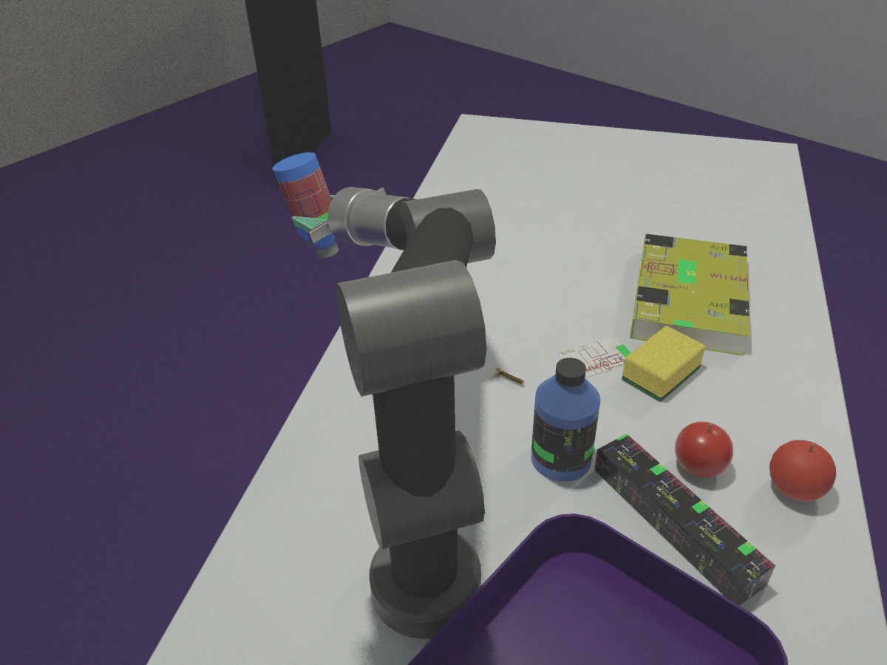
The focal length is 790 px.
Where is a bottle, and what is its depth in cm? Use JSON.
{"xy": [565, 423], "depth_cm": 79.4}
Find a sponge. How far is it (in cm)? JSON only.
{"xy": [663, 363], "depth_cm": 93.9}
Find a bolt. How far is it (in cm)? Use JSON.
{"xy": [512, 377], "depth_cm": 96.8}
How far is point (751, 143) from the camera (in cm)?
145.7
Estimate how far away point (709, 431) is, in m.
0.826
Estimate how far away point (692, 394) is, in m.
0.950
